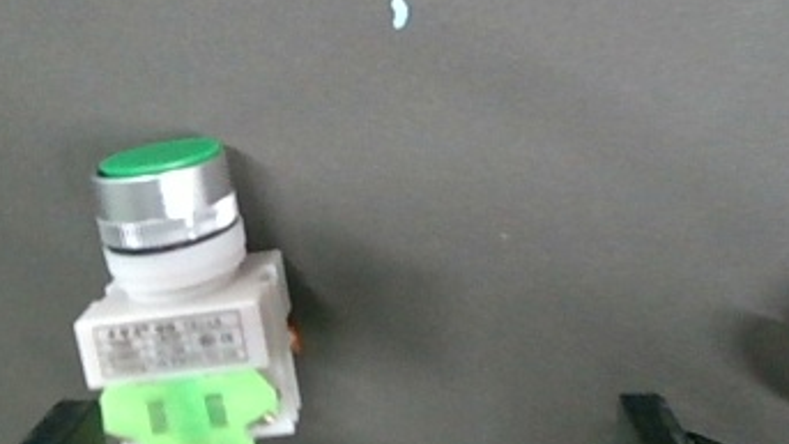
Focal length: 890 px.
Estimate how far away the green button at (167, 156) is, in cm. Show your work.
Actual span ≈ 2.4 cm
Edge pixels: (99, 170), (221, 145)
Apparent span = √((221 - 99)² + (170 - 145)²) = 125 px
Depth = focal length · actual span / apparent span = 890 · 2.4 / 125 = 17.1 cm
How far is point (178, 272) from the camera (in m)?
0.17
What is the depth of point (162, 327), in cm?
17.1
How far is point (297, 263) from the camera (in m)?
0.20
